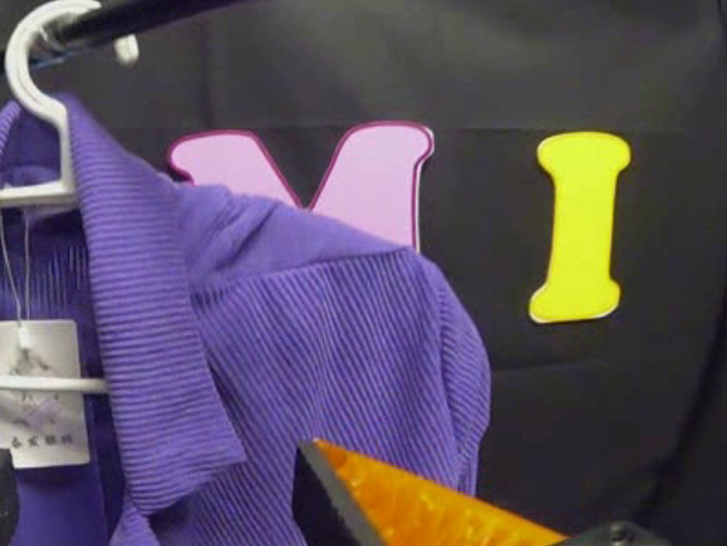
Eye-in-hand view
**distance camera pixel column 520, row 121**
Around 74.7cm.

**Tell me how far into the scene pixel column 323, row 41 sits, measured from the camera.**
Around 69.2cm.

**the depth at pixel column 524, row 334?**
Around 76.5cm.

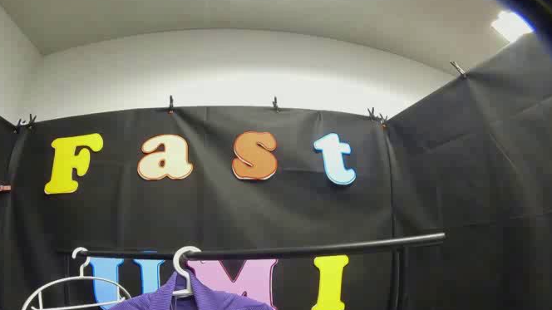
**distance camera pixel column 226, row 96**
Around 168.5cm.

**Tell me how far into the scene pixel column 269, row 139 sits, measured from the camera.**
Around 118.9cm.

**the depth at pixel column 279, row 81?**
Around 187.0cm.

